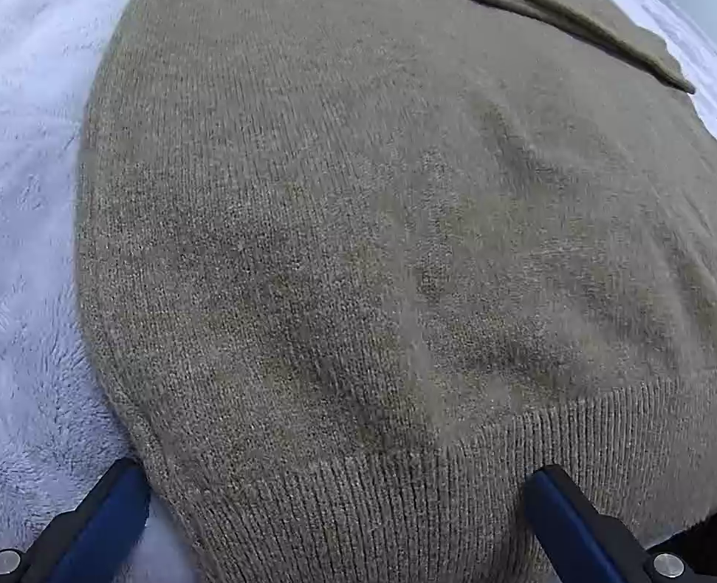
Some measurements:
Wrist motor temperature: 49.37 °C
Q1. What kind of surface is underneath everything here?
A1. It is a soft, fluffy surface that looks white or pale lavender, like a plush blanket.

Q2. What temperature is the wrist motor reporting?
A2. 49.37 °C

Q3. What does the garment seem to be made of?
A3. Soft knitted yarn, perhaps wool

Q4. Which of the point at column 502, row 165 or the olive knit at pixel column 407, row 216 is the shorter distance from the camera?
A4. The olive knit at pixel column 407, row 216

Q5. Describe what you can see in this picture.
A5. A brownish-olive knitted garment is spread out over a pale, fluffy surface, with a ribbed band along its near edge. Two dark gripper fingers with blue inner pads reach in from the bottom of the view, one near the garment's left edge and the other over the ribbed band.

